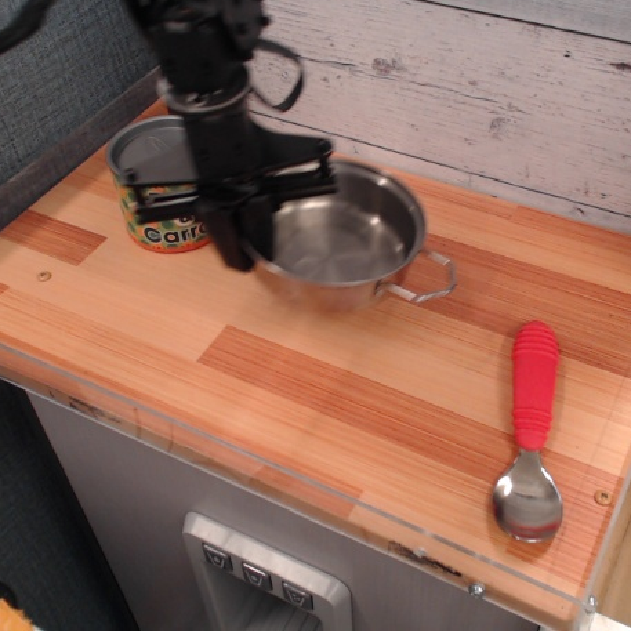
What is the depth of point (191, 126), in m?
0.37
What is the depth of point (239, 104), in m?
0.36
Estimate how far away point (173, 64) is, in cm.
35.2
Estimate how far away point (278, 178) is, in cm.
41.9
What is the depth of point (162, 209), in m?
0.41
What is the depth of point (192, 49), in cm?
34.4
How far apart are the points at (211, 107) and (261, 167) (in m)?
0.05
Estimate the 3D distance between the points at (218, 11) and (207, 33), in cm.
1.2
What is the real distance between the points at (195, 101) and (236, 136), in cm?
2.7
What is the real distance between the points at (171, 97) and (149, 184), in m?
0.05
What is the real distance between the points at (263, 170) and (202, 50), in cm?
7.1
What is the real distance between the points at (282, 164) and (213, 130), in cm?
3.9
